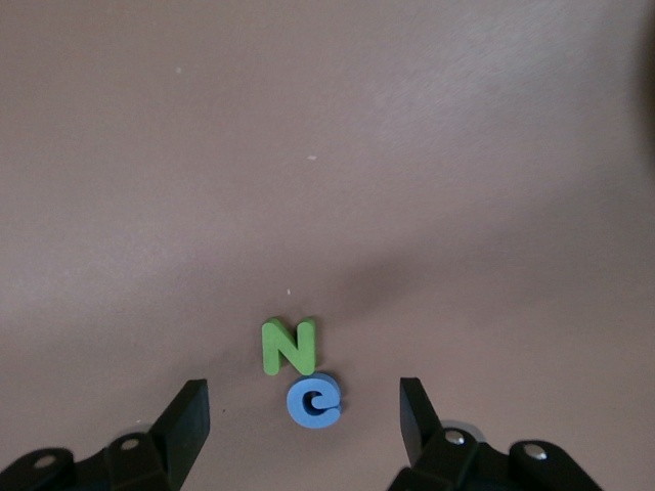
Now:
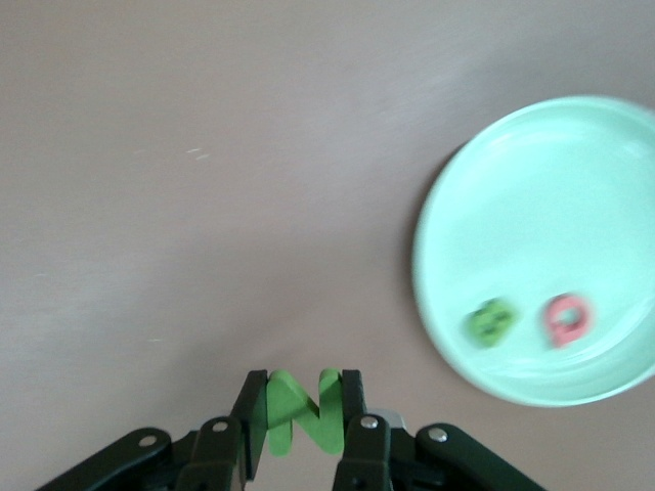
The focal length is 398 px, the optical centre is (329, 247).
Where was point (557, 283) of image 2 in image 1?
out of view
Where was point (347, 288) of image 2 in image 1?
[568, 94]
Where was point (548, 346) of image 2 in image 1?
out of view
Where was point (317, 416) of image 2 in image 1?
moved
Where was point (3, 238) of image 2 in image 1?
[144, 23]
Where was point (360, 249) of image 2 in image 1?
[591, 39]
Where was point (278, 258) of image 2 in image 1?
[481, 51]
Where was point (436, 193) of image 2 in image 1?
out of view
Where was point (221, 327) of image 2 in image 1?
[401, 142]
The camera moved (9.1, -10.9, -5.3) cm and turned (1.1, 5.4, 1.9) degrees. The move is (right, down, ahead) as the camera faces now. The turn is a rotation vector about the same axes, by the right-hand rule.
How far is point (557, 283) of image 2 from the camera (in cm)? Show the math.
In image 1: out of view, so can't triangulate
Depth by eye ≈ 27.6 cm
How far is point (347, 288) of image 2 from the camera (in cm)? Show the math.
In image 1: (568, 94)
Lens distortion: small
Corrected for the turn = (568, 94) rotated by (-1.1, -5.4, -1.9) degrees = (513, 103)
Parallax in y = 103 - 288 = -185 px
Pixels from centre = 103 - 247 = -144 px
Depth = (focal length × move down - pixels from centre × move ahead) / parallax = (398 × (-10.9) - (-144) × (-5.3)) / (-185) = (-4338.2 - 763.2) / (-185) = -5101.4 / (-185) = 27.6 cm
